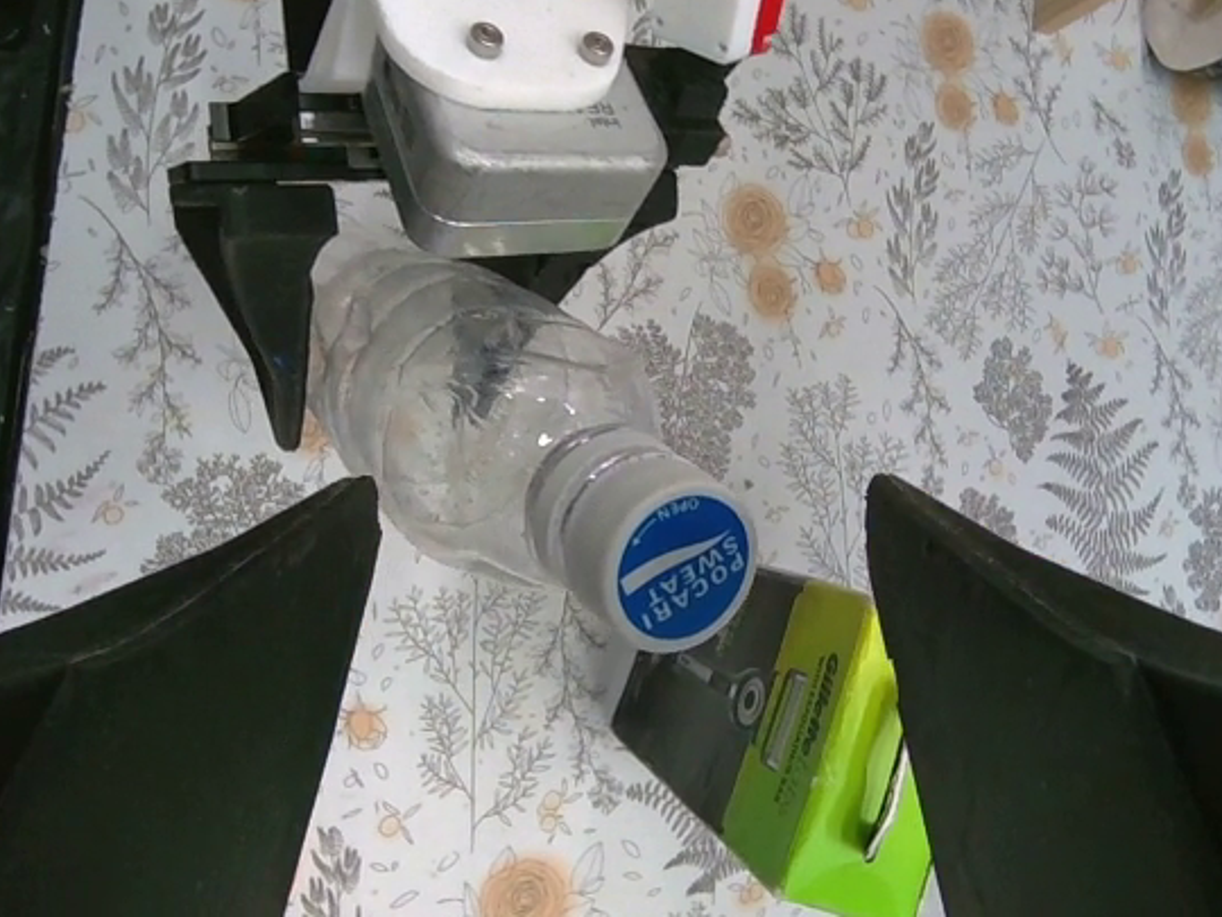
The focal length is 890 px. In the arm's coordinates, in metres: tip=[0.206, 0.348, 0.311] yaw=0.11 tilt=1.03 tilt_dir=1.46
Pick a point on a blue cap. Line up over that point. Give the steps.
Blue cap: at (677, 560)
Spot straight below the gripper: (619, 497)
Error right in the image ~ 0.007 m
Error up in the image ~ -0.010 m
Image right, in the arm's axes = (cos(yaw), sin(yaw)) = (cos(0.11), sin(0.11)) = (0.994, 0.110)
Image up, in the arm's axes = (-sin(yaw), cos(yaw)) = (-0.110, 0.994)
Move = error right * image right + error up * image up = 0.007 * (0.994, 0.110) + (-0.010) * (-0.110, 0.994) = (0.008, -0.009) m
New position = tip + move = (0.206, 0.348) + (0.008, -0.009) = (0.214, 0.339) m
Distance to move = sqrt(0.008**2 + (-0.009)**2) = 0.012 m
Already lined up (within 0.02 m)? 0.012 < 0.02, so yes
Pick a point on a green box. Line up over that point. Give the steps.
Green box: at (809, 748)
Spot straight below the gripper: (619, 497)
Error right in the image ~ 0.108 m
Error up in the image ~ -0.083 m
Image right, in the arm's axes = (cos(yaw), sin(yaw)) = (cos(0.11), sin(0.11)) = (0.994, 0.110)
Image up, in the arm's axes = (-sin(yaw), cos(yaw)) = (-0.110, 0.994)
Move = error right * image right + error up * image up = 0.108 * (0.994, 0.110) + (-0.083) * (-0.110, 0.994) = (0.116, -0.071) m
New position = tip + move = (0.206, 0.348) + (0.116, -0.071) = (0.322, 0.277) m
Distance to move = sqrt(0.116**2 + (-0.071)**2) = 0.136 m
Already lined up (within 0.02 m)? 0.136 >= 0.02, so no
